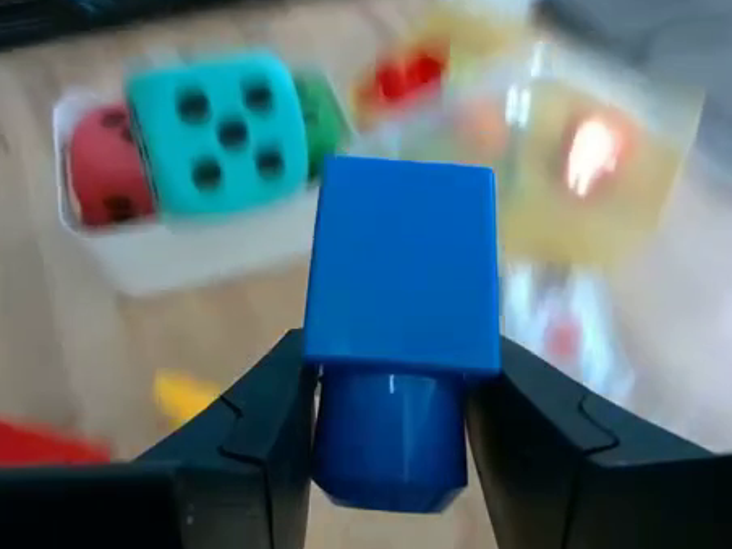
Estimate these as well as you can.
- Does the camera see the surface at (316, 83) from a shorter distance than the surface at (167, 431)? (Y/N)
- N
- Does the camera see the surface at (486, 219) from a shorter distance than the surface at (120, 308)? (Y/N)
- Y
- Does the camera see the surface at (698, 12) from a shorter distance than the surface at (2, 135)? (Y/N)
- N
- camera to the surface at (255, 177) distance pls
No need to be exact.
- 0.27m
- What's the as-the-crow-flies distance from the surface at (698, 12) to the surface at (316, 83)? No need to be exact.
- 2.88m
